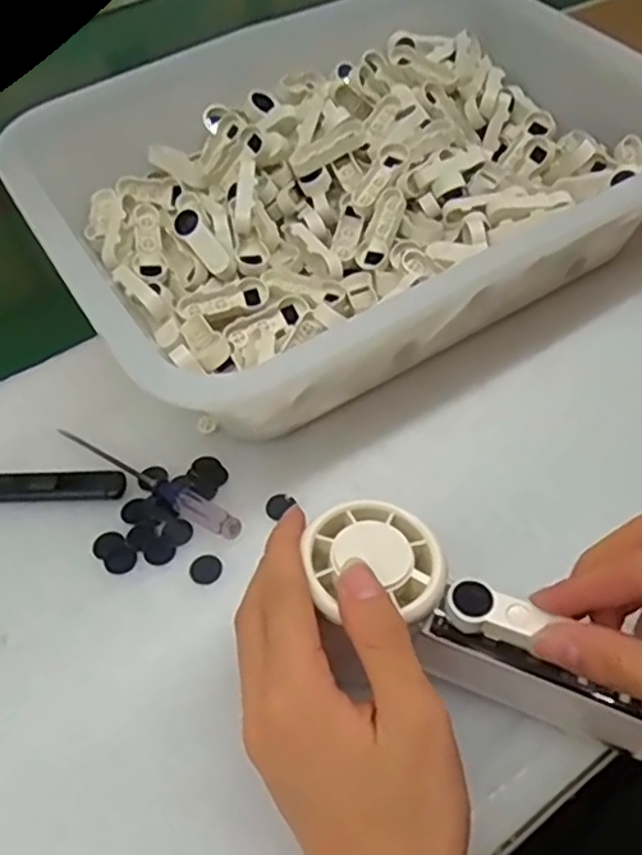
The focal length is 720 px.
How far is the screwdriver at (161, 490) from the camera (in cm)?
36.2
